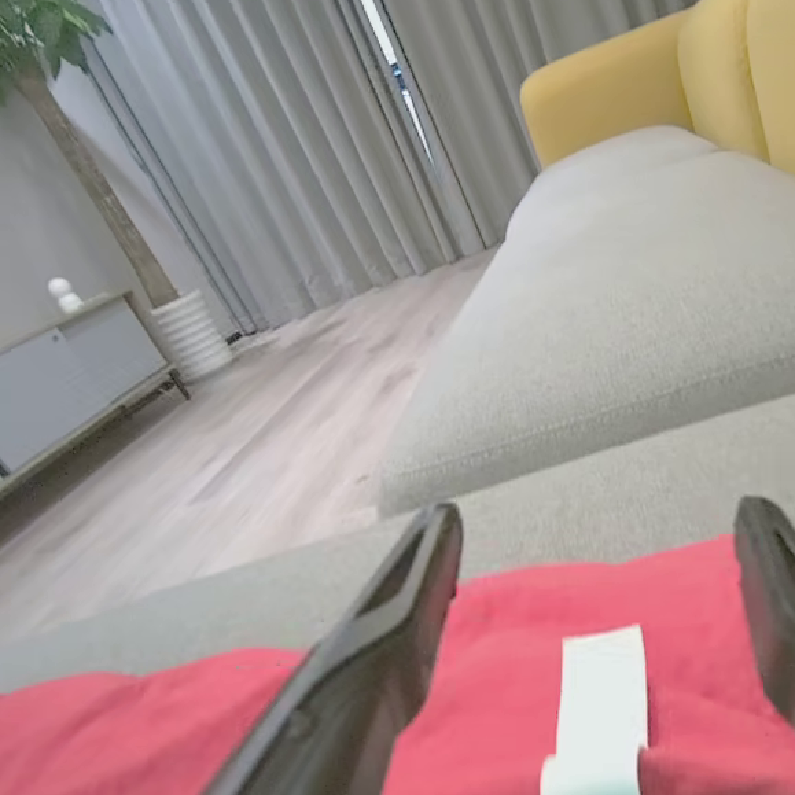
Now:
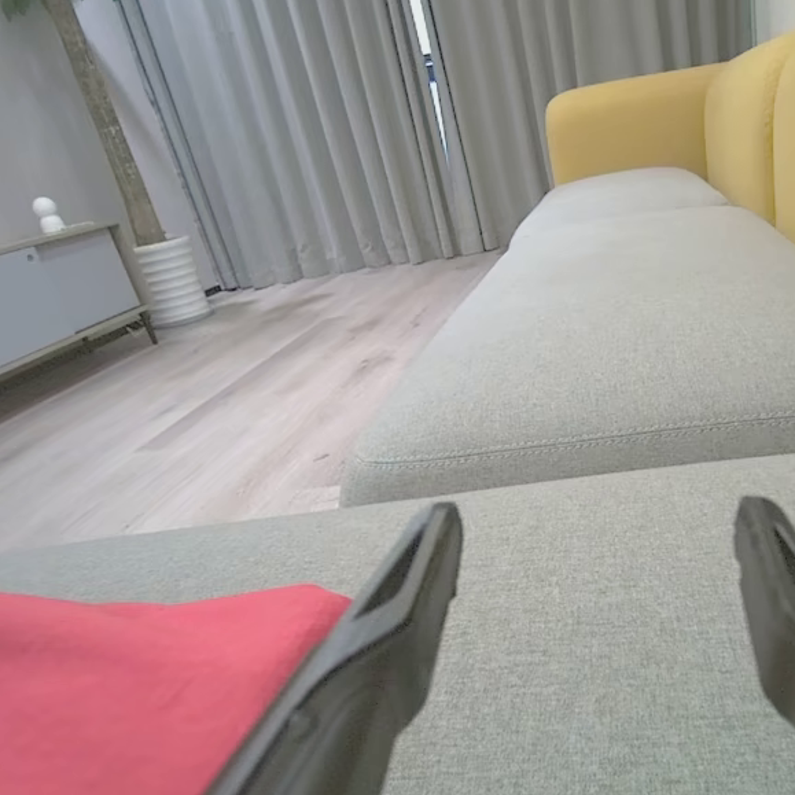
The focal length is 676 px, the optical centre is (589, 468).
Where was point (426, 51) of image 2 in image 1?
[392, 61]
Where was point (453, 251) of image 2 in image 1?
[455, 255]
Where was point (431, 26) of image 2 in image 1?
[393, 35]
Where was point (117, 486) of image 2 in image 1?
[175, 541]
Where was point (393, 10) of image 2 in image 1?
[352, 27]
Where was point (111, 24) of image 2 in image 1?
[87, 96]
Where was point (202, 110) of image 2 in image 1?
[189, 164]
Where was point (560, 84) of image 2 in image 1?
[530, 67]
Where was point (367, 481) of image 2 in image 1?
[398, 493]
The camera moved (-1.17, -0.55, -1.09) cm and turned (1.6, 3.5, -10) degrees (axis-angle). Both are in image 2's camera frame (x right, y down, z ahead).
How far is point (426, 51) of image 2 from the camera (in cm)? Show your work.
In image 1: (392, 61)
Lens distortion: small
Without the rotation = (392, 61) rotated by (-1.6, -3.5, 10) degrees = (423, 48)
Shift in x = 423 - 426 = -3 px, too small to triangulate
Estimated depth ~ 320.8 cm
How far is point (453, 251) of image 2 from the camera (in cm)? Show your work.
In image 1: (455, 255)
Lens distortion: small
Without the rotation = (455, 255) rotated by (-1.6, -3.5, 10) degrees = (451, 249)
Shift in x = 451 - 453 = -2 px, too small to triangulate
Estimated depth ~ 359.7 cm
